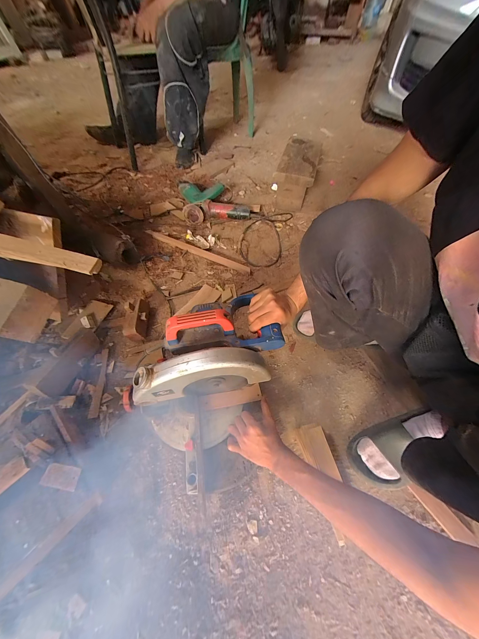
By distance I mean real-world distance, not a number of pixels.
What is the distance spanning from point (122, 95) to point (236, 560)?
180.7 centimetres

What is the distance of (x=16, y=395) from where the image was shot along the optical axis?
1.889 ft

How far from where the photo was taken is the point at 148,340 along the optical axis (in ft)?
2.202

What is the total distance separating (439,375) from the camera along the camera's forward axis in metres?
0.381

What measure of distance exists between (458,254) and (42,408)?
0.827m

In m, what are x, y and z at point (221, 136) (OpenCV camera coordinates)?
(-0.118, -1.187, 1.440)

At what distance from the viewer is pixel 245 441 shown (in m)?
0.458

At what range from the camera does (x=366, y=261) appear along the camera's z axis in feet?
0.831

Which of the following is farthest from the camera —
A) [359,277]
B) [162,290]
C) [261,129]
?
[261,129]

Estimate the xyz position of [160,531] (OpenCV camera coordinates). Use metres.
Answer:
(-0.154, 0.414, 0.436)

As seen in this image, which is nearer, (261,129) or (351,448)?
(351,448)

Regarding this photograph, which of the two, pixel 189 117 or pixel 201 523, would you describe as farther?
pixel 189 117

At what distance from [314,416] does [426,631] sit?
35.8 cm

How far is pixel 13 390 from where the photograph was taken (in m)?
0.584

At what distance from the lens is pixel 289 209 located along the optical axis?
39.98 inches

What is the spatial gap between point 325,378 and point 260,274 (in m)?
0.422

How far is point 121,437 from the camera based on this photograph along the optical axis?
52.6 cm

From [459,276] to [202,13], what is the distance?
1239 millimetres

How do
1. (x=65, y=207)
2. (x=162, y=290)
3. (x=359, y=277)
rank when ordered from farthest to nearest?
(x=65, y=207) > (x=162, y=290) > (x=359, y=277)

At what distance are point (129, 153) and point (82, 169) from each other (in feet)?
0.927

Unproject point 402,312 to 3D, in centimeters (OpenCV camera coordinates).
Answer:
(24.8, -1.1, 33.8)

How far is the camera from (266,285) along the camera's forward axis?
78.9 cm

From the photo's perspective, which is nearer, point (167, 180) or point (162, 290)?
point (162, 290)
